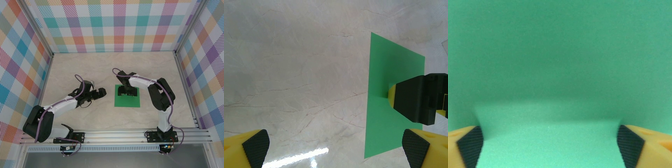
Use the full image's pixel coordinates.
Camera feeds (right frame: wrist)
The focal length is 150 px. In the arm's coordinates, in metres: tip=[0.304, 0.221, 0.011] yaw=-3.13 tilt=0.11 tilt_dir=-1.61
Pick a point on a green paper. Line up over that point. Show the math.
Green paper: at (549, 53)
Going straight down, the gripper lands at: (549, 132)
Gap right in the image ≈ 0.000 m
Gap up in the image ≈ 0.050 m
Image right, in the arm's axes = (cos(yaw), sin(yaw)) = (cos(-3.13), sin(-3.13)) = (-1.000, -0.012)
Image up, in the arm's axes = (-sin(yaw), cos(yaw)) = (0.012, -1.000)
Move = gap right × image right + gap up × image up = 0.000 × (-1.000, -0.012) + 0.050 × (0.012, -1.000) = (0.001, -0.050) m
Goal = tip + move = (0.304, 0.221) + (0.001, -0.050) = (0.305, 0.171) m
Distance to move = √(0.001² + (-0.050)²) = 0.050 m
Already lined up (within 0.02 m)? 0.050 ≥ 0.02, so no
